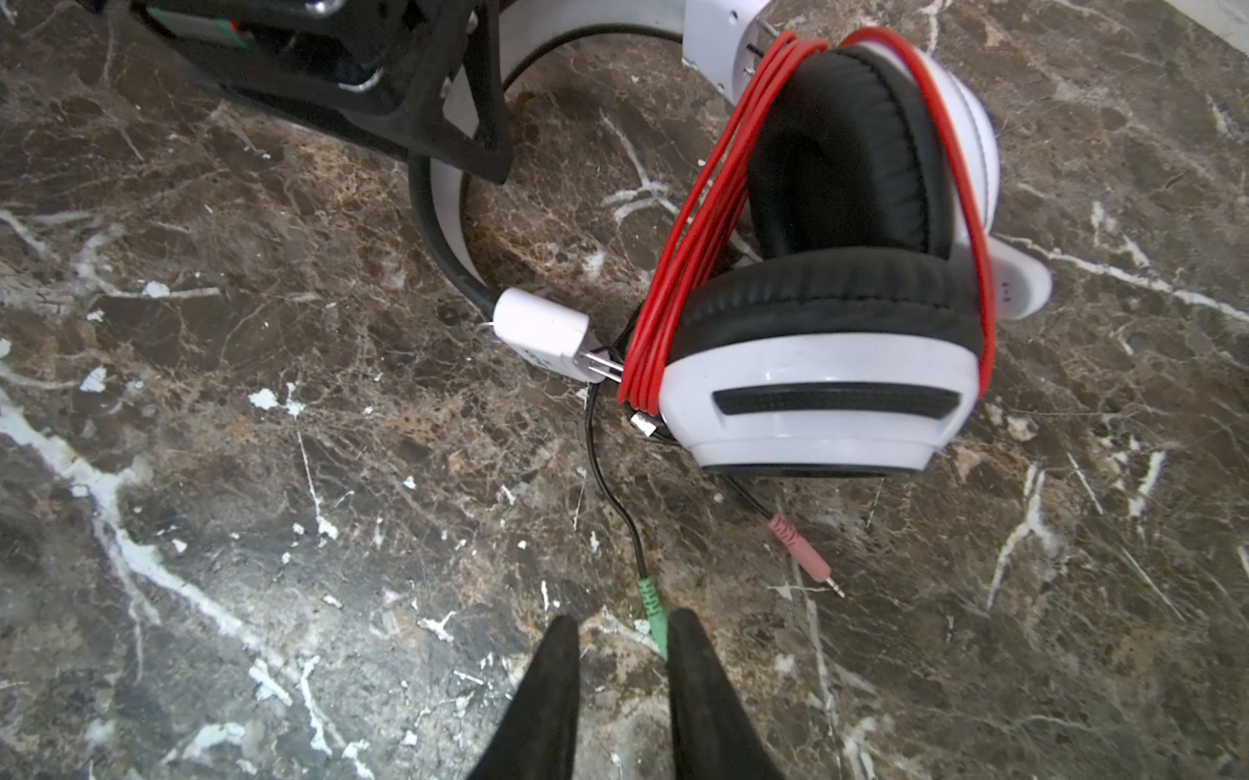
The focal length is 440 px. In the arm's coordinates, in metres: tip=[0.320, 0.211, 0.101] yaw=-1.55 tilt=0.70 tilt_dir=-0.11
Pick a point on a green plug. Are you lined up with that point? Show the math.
Green plug: at (650, 598)
Going straight down, the gripper lands at: (596, 567)
Gap right in the image ≈ 0.022 m
Gap up in the image ≈ -0.011 m
Image right, in the arm's axes = (cos(yaw), sin(yaw)) = (cos(-1.55), sin(-1.55)) = (0.021, -1.000)
Image up, in the arm's axes = (-sin(yaw), cos(yaw)) = (1.000, 0.021)
Move = gap right · image right + gap up · image up = 0.022 · (0.021, -1.000) + (-0.011) · (1.000, 0.021) = (-0.011, -0.022) m
Goal = tip + move = (0.320, 0.211) + (-0.011, -0.022) = (0.309, 0.189) m
Length of the move = √((-0.011)² + (-0.022)²) = 0.025 m
Lined up (within 0.02 m)? 0.025 ≥ 0.02, so no
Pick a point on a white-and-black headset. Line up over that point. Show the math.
White-and-black headset: at (825, 377)
Going straight down, the gripper lands at: (596, 567)
Gap right in the image ≈ 0.051 m
Gap up in the image ≈ 0.053 m
Image right, in the arm's axes = (cos(yaw), sin(yaw)) = (cos(-1.55), sin(-1.55)) = (0.021, -1.000)
Image up, in the arm's axes = (-sin(yaw), cos(yaw)) = (1.000, 0.021)
Move = gap right · image right + gap up · image up = 0.051 · (0.021, -1.000) + 0.053 · (1.000, 0.021) = (0.054, -0.050) m
Goal = tip + move = (0.320, 0.211) + (0.054, -0.050) = (0.374, 0.161) m
Length of the move = √(0.054² + (-0.050)²) = 0.074 m
Already lined up (within 0.02 m)? 0.074 ≥ 0.02, so no
